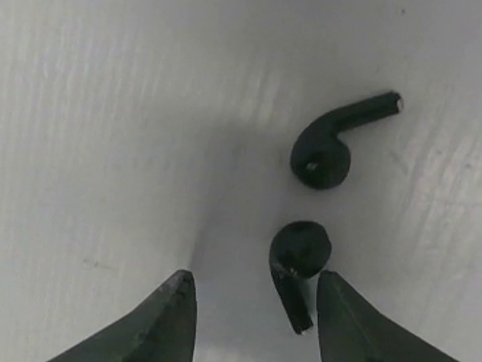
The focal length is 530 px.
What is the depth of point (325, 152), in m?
0.134
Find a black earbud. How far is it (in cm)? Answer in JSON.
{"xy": [301, 248], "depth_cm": 14.5}
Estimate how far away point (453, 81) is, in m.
0.136
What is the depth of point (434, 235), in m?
0.146
